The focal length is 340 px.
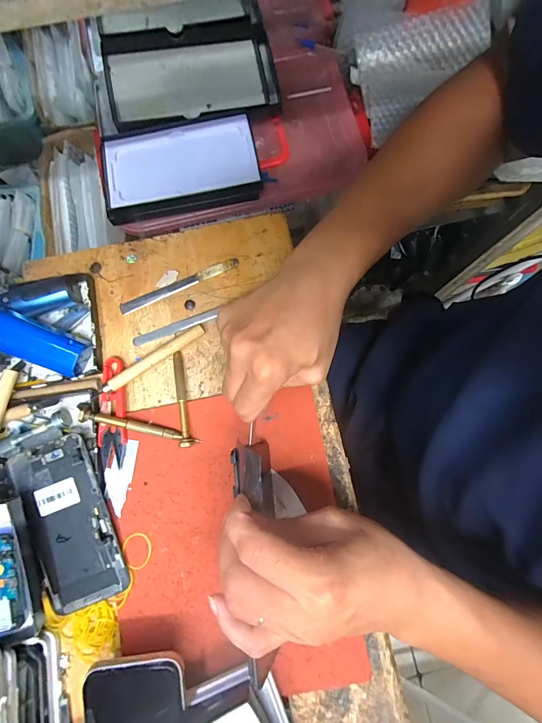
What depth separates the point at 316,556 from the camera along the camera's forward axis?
0.199m

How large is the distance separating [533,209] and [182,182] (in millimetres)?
518

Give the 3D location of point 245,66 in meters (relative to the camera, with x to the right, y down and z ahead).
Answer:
(-0.030, -0.349, 0.400)

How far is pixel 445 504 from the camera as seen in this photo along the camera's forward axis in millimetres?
347

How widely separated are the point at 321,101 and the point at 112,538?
21.11 inches

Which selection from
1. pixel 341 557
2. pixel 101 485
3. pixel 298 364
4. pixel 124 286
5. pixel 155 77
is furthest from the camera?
pixel 155 77

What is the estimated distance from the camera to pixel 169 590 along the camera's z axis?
0.296 m

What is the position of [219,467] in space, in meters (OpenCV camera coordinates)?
(-0.048, 0.098, 0.314)

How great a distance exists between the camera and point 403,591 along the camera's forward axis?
213 mm

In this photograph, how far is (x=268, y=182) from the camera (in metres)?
0.407

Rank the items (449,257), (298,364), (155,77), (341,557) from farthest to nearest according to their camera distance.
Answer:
(449,257) > (155,77) > (298,364) > (341,557)

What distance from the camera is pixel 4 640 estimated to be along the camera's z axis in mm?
256

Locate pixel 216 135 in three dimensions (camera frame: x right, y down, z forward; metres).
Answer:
(-0.062, -0.257, 0.385)

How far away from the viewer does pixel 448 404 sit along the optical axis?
0.326m

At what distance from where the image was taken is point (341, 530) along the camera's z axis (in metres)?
0.227

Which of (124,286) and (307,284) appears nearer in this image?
(307,284)

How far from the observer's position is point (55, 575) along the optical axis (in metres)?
0.290

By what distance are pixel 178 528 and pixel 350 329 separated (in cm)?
40.2

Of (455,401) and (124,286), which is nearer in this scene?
(455,401)

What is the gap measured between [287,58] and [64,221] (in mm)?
360

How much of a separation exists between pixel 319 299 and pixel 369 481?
0.297m

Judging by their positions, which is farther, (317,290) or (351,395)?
(351,395)

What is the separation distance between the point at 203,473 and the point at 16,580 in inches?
6.14
